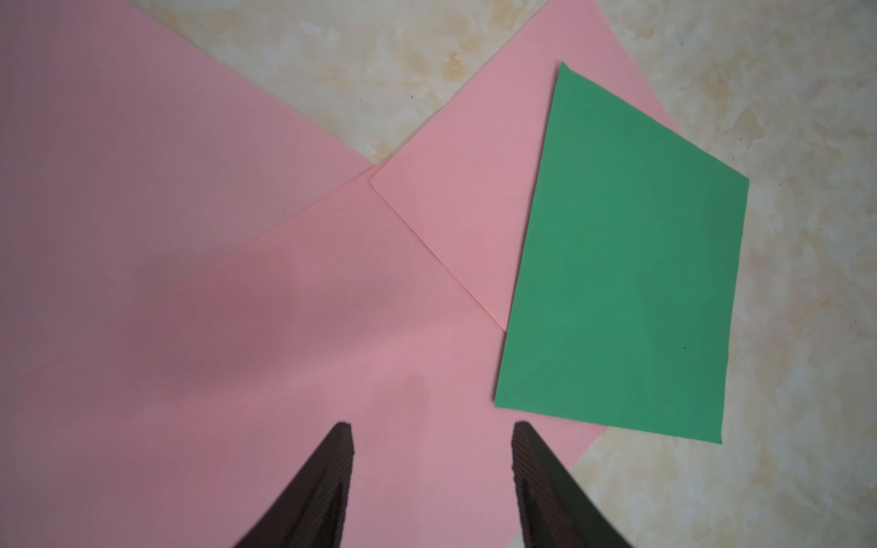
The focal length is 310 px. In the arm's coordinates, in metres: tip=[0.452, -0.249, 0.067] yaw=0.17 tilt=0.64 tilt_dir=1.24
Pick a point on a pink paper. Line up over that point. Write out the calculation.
Pink paper: at (458, 183)
Spot straight below the gripper: (396, 390)
Error right in the picture ≈ 0.031 m
Error up in the picture ≈ 0.095 m
Picture right, in the arm's axes = (cos(yaw), sin(yaw)) = (cos(0.17), sin(0.17)) = (0.986, 0.169)
Picture up, in the arm's axes = (-sin(yaw), cos(yaw)) = (-0.169, 0.986)
Move = error right · picture right + error up · picture up = 0.031 · (0.986, 0.169) + 0.095 · (-0.169, 0.986) = (0.015, 0.099) m
New position = tip + move = (0.452, -0.249) + (0.015, 0.099) = (0.467, -0.150) m
Length of the move = √(0.015² + 0.099²) = 0.100 m
Already lined up (within 0.02 m)? 0.100 ≥ 0.02, so no
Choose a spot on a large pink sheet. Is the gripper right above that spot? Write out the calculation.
Large pink sheet: at (162, 432)
Spot straight below the gripper: (396, 390)
Error right in the picture ≈ -0.090 m
Error up in the picture ≈ -0.007 m
Picture right, in the arm's axes = (cos(yaw), sin(yaw)) = (cos(0.17), sin(0.17)) = (0.986, 0.169)
Picture up, in the arm's axes = (-sin(yaw), cos(yaw)) = (-0.169, 0.986)
Move = error right · picture right + error up · picture up = -0.090 · (0.986, 0.169) + (-0.007) · (-0.169, 0.986) = (-0.088, -0.022) m
New position = tip + move = (0.452, -0.249) + (-0.088, -0.022) = (0.364, -0.271) m
Length of the move = √((-0.088)² + (-0.022)²) = 0.091 m
Lined up (within 0.02 m)? 0.091 ≥ 0.02, so no
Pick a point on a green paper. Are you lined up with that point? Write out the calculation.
Green paper: at (616, 352)
Spot straight below the gripper: (396, 390)
Error right in the picture ≈ 0.136 m
Error up in the picture ≈ 0.008 m
Picture right, in the arm's axes = (cos(yaw), sin(yaw)) = (cos(0.17), sin(0.17)) = (0.986, 0.169)
Picture up, in the arm's axes = (-sin(yaw), cos(yaw)) = (-0.169, 0.986)
Move = error right · picture right + error up · picture up = 0.136 · (0.986, 0.169) + 0.008 · (-0.169, 0.986) = (0.133, 0.031) m
New position = tip + move = (0.452, -0.249) + (0.133, 0.031) = (0.585, -0.218) m
Length of the move = √(0.133² + 0.031²) = 0.137 m
Lined up (within 0.02 m)? 0.137 ≥ 0.02, so no
